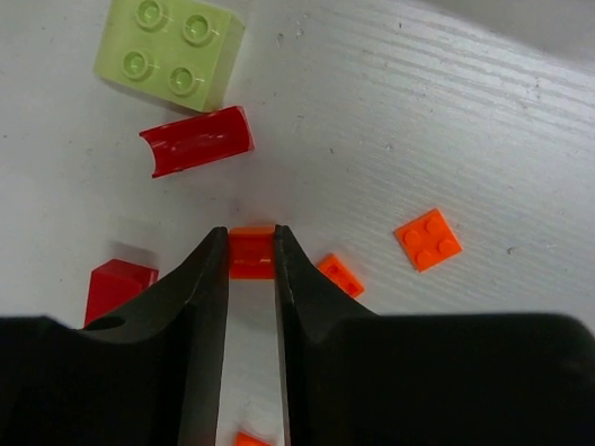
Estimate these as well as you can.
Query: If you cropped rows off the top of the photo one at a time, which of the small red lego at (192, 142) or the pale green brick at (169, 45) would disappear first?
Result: the pale green brick
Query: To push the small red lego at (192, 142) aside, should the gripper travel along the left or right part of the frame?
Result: left
